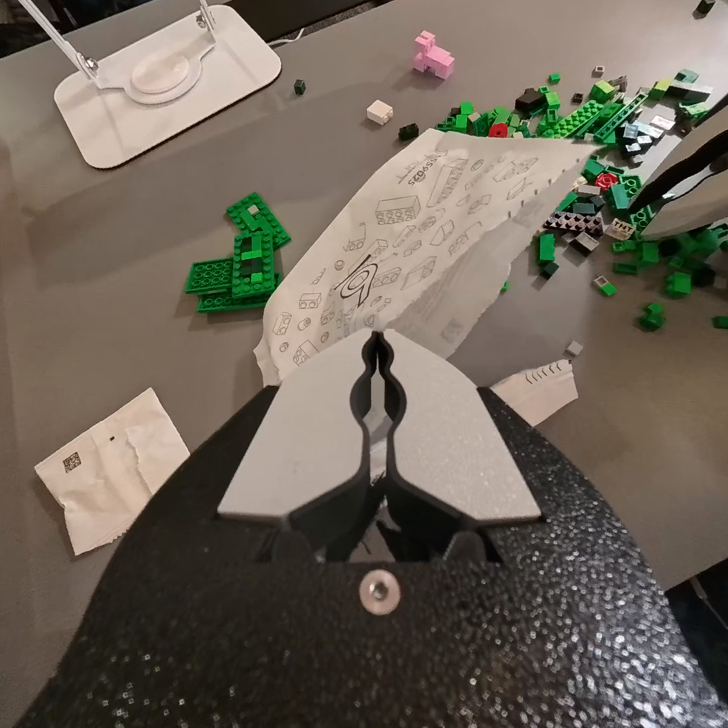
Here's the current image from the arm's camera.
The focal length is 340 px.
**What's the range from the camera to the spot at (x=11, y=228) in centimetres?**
Around 33.4 cm.

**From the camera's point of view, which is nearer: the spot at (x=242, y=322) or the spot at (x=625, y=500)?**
That's the spot at (x=625, y=500).

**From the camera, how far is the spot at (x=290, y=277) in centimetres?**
The spot at (x=290, y=277) sits about 21.6 cm away.

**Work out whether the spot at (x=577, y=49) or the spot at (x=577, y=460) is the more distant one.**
My answer is the spot at (x=577, y=49).

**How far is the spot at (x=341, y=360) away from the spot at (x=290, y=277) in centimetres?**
That's roughly 12.8 cm.

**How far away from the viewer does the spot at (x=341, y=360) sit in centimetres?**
Depth: 10.7 cm.

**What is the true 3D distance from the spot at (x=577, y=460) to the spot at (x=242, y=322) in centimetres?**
Close to 25.9 cm.

